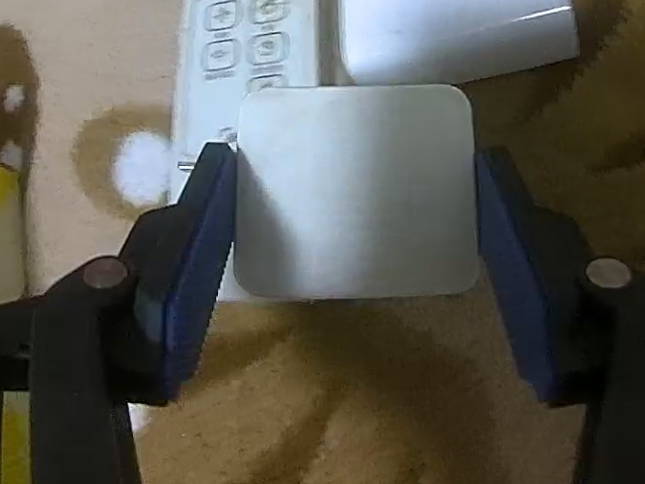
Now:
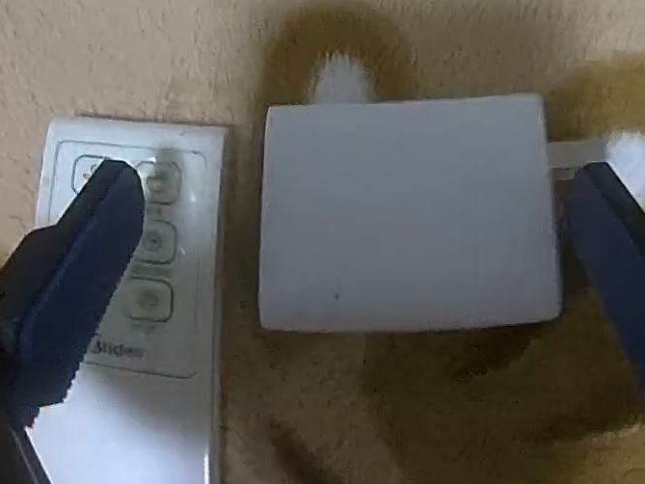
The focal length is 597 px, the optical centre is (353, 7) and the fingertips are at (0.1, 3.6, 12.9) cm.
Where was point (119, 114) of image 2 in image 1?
out of view
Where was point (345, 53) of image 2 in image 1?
out of view
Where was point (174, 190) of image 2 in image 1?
[282, 9]
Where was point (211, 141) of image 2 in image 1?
out of view
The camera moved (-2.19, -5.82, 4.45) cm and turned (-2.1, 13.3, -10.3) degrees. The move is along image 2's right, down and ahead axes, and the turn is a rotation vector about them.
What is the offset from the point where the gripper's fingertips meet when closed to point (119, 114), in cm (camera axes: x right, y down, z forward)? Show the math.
Same point in image 1: out of view, so can't triangulate
Depth ≈ 15.6 cm
Right of the camera ≈ -6.6 cm
Down from the camera ≈ 3.0 cm
From the fingertips = (right, down, depth) - fingertips = (-6.6, 3.0, 15.6) - (0.1, 3.6, 12.9) = (-6.7, -0.6, 2.7) cm
Between the fingers? no
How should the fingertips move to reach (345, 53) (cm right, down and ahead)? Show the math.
Same point in image 1: out of view, so can't triangulate
Depth ≈ 16.0 cm
Right of the camera = (x - centre x) · depth / focal length = (345 - 353) · 16.0 / 597 = -0.2 cm
Down from the camera = (y - centre y) · depth / focal length = (53 - 7) · 16.0 / 597 = 1.2 cm
From the fingertips = (right, down, depth) - fingertips = (-0.2, 1.2, 16.0) - (0.1, 3.6, 12.9) = (-0.3, -2.4, 3.1) cm
Between the fingers? no
